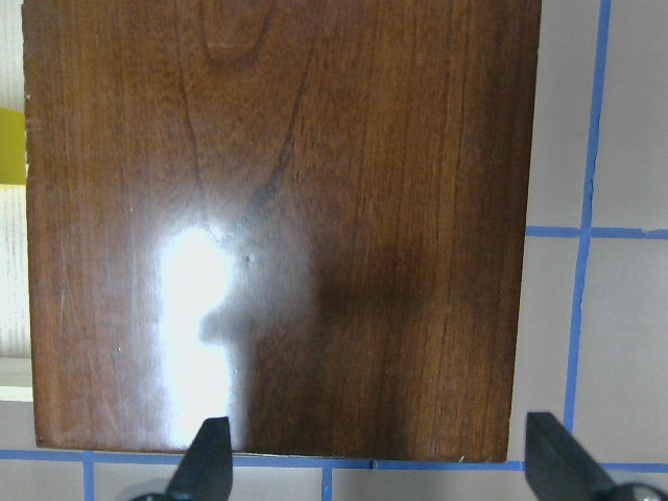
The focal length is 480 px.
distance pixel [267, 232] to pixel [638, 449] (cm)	47.5
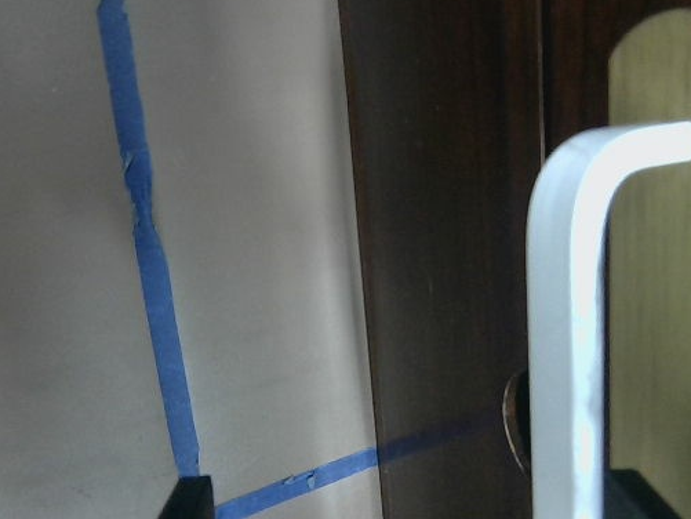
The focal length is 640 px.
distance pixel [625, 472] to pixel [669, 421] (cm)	1.7
